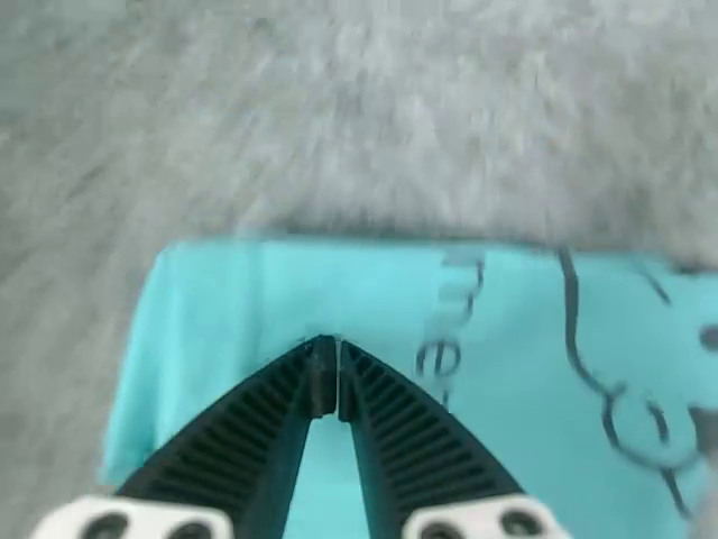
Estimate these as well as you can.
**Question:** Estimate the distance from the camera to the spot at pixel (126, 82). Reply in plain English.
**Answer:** Maybe 14.6 centimetres.

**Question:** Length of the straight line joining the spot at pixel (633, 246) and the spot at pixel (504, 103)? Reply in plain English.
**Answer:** roughly 6.1 centimetres

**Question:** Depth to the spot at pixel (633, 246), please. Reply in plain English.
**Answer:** 16.2 centimetres or so.

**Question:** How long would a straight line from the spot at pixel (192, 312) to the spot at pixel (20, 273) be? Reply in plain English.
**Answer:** That's roughly 5.4 centimetres.

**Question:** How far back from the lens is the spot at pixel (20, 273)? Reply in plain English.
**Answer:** The depth is 14.9 centimetres.

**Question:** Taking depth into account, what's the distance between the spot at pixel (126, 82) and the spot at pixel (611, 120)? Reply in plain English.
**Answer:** They're about 14.4 centimetres apart.

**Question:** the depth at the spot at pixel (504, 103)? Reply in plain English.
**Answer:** Depth: 15.1 centimetres.

